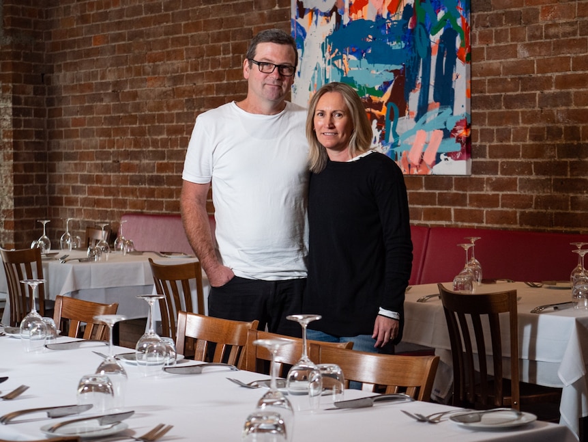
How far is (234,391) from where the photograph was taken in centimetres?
217

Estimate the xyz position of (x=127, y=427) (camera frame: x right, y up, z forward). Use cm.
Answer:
(-34, -41, 179)

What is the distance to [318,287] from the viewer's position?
9.75 ft

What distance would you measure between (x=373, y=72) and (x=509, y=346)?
2931mm

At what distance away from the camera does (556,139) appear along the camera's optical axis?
16.7ft

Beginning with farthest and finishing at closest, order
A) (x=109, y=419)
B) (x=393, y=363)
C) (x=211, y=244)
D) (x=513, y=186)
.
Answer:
(x=513, y=186)
(x=211, y=244)
(x=393, y=363)
(x=109, y=419)

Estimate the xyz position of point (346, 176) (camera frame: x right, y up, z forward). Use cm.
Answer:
(17, 15, 293)

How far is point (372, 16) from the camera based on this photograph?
598 cm

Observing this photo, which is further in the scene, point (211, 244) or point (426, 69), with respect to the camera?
point (426, 69)

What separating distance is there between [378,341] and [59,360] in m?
1.00

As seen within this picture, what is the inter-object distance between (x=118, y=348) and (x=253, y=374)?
64 centimetres

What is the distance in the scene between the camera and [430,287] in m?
4.31

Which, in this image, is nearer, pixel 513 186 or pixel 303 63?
pixel 513 186

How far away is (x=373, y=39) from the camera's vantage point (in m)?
5.98

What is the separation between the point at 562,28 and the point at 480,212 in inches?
46.9

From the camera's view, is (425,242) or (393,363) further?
(425,242)

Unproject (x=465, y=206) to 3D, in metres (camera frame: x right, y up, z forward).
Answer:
(1.08, 0.09, 5.58)

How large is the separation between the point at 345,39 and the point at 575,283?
3010 mm

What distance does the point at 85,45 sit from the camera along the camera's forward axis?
28.1 ft

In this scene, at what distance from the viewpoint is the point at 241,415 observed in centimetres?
194

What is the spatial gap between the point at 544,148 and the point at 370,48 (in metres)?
1.46

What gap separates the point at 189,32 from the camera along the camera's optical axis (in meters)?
7.48

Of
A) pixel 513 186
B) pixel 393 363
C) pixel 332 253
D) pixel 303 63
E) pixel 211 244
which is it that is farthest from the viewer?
pixel 303 63
